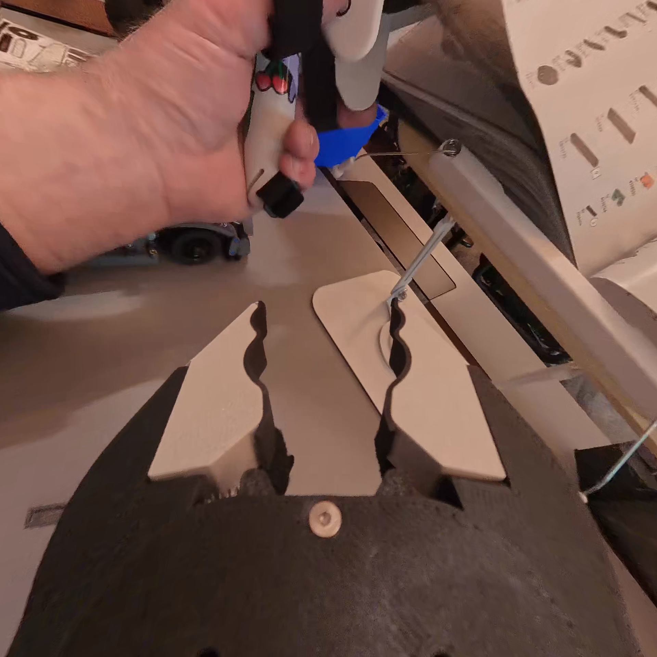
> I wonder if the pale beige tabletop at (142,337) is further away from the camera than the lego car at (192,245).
Nope
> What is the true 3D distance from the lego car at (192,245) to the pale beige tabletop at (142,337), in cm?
8.8
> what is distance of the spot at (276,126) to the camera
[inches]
6.4
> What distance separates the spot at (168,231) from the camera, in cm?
22.9
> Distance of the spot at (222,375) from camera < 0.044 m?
Nope
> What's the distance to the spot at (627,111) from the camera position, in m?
0.146
